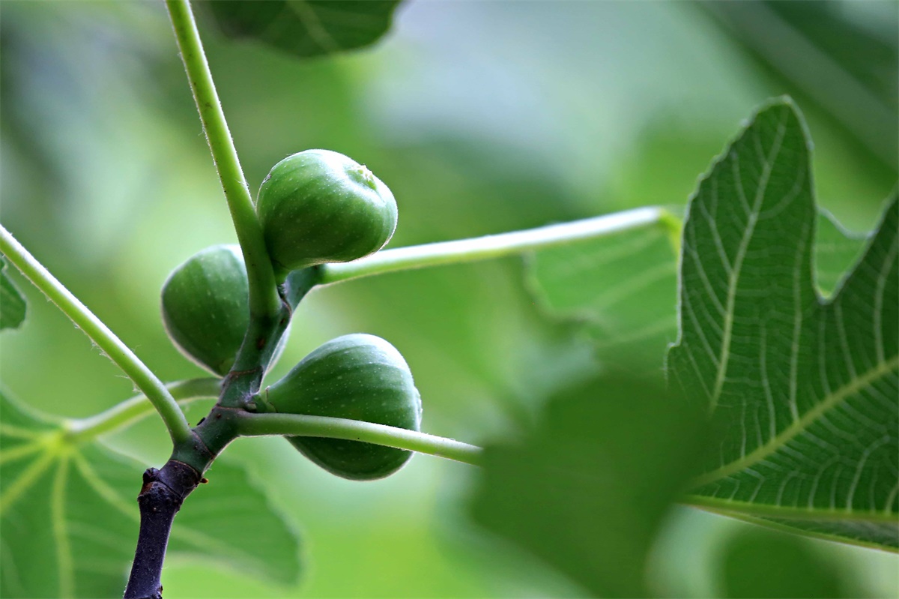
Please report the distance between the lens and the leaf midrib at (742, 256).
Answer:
30.5 cm.
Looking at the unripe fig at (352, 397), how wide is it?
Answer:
3.0 cm.
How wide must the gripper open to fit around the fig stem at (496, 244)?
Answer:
0.5 cm.
